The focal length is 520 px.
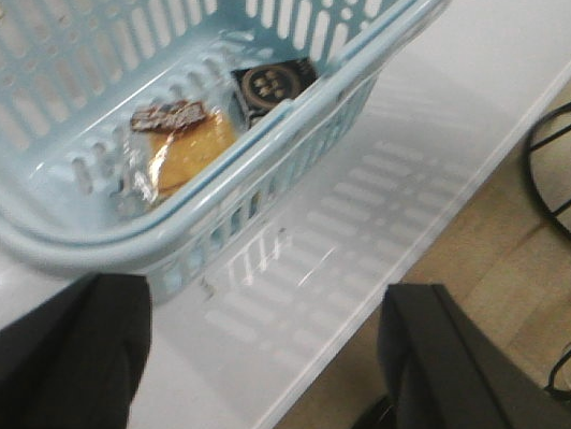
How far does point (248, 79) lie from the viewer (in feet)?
1.449

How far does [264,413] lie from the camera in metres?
0.367

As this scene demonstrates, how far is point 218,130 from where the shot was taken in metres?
0.397

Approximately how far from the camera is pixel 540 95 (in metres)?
0.498

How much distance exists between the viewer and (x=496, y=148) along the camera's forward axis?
0.470 meters

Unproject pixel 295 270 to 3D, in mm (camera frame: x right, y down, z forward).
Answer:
(8, 43, 411)

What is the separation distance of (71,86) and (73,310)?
1.185 ft

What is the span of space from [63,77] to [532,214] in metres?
1.248

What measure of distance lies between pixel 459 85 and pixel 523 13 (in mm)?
124

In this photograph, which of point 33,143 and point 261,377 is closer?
point 261,377

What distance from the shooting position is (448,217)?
438mm

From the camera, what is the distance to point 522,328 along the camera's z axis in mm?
1227

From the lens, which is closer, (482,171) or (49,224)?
(49,224)

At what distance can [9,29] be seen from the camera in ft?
1.118

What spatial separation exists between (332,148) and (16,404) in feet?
1.316

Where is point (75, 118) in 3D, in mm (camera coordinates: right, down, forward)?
(-176, -80, 436)

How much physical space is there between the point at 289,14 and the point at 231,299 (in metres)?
0.255

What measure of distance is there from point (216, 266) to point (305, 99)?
193mm

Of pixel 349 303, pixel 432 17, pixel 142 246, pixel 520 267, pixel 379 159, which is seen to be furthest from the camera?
pixel 520 267

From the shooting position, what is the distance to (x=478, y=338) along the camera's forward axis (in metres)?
0.093

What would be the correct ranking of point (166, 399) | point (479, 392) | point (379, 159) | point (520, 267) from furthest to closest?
point (520, 267) → point (379, 159) → point (166, 399) → point (479, 392)

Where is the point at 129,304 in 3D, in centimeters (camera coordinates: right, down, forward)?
(-3.0, 1.8, 10.3)

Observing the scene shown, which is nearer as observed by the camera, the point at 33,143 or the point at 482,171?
the point at 33,143
